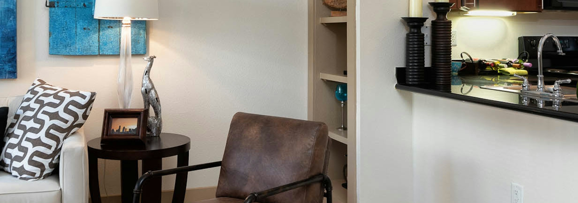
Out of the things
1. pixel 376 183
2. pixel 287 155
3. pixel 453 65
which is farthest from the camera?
pixel 453 65

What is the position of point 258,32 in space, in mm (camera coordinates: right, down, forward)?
(-198, -438, 3806)

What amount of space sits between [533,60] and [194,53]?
2.40 metres

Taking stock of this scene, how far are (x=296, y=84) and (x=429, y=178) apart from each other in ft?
3.59

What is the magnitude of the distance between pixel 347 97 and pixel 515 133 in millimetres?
1040

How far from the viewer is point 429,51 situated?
11.2 feet

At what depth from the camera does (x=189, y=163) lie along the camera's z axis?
3.64 metres

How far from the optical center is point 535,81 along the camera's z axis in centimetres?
400

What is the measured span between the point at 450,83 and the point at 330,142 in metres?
0.74

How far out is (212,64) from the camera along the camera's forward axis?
3704mm

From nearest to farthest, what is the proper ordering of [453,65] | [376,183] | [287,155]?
[287,155] → [376,183] → [453,65]

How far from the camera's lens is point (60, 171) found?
2.56m

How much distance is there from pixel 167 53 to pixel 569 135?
2.19 m

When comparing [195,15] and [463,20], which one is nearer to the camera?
[195,15]

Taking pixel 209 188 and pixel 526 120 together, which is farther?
pixel 209 188

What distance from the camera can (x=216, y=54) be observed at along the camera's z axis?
3.71 meters

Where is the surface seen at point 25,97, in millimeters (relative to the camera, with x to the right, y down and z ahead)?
(-1316, -17, 2934)

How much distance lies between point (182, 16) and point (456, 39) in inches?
76.0

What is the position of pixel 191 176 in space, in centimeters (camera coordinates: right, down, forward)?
(-61, 46, 374)

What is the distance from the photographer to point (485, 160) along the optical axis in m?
2.87

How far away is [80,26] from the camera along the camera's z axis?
11.0 ft

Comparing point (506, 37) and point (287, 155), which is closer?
point (287, 155)

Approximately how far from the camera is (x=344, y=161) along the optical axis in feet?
13.3
